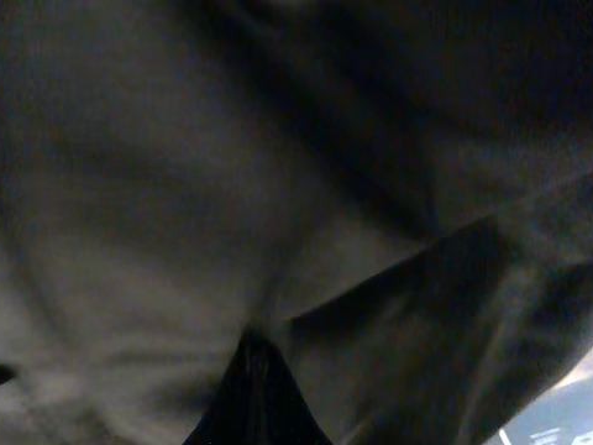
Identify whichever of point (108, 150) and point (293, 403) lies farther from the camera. Point (108, 150)
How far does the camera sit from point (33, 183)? 114mm
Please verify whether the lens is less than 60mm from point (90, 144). Nope
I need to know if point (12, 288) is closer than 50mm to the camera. Nope
